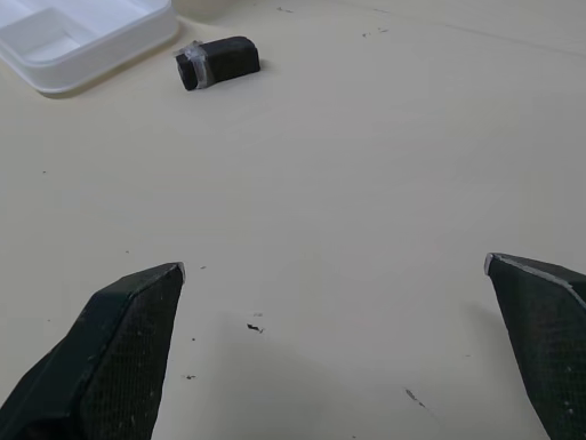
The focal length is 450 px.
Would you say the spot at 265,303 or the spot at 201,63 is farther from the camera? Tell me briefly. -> The spot at 201,63 is deeper.
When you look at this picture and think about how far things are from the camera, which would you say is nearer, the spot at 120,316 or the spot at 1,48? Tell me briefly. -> The spot at 120,316 is closest.
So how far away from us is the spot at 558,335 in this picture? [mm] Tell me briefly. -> 76 mm, roughly.
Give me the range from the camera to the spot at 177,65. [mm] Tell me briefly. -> The spot at 177,65 sits about 210 mm away.
